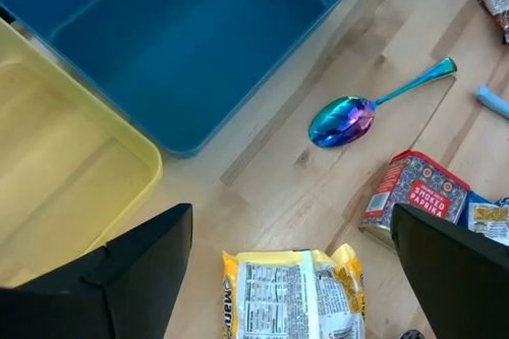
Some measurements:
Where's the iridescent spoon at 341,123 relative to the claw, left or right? Right.
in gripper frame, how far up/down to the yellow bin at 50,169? Down by 43 mm.
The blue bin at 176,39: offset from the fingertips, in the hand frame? Left by 95 mm, then up by 56 mm, then forward by 239 mm.
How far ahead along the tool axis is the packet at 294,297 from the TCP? 101 mm.
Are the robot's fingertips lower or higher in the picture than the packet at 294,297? Higher.
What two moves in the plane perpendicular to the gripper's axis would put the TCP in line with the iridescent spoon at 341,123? Right by 62 mm, then down by 20 mm.
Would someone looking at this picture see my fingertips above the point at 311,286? Yes.
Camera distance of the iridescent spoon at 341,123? 314 mm.
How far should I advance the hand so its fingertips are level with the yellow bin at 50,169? 150 mm.
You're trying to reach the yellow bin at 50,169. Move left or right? Left.
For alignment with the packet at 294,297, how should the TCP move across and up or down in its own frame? Right by 12 mm, then down by 127 mm.
